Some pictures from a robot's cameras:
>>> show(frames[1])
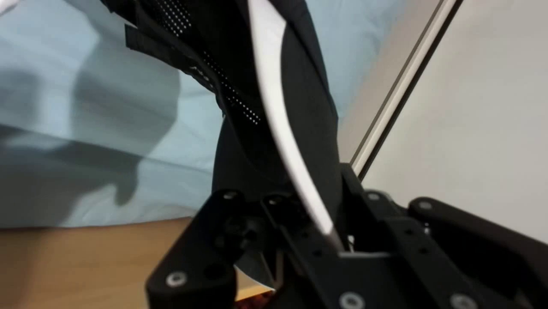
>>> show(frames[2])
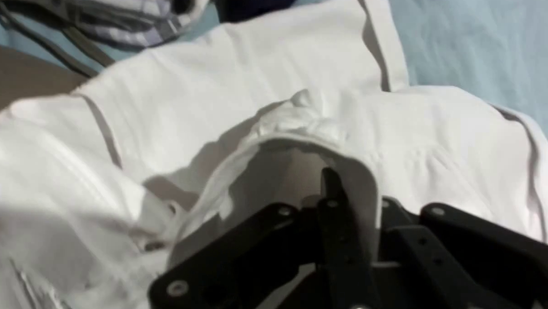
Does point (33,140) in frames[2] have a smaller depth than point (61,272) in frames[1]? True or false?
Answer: true
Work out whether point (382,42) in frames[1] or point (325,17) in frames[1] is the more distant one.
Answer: point (382,42) in frames[1]
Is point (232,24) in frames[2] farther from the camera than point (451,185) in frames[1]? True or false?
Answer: false
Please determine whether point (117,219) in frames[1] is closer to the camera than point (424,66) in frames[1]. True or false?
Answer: true
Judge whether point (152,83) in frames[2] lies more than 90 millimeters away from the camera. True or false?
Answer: true
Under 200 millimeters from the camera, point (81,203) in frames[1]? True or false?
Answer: false
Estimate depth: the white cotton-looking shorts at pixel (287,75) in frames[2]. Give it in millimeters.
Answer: 248
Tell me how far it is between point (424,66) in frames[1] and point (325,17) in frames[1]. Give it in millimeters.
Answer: 836
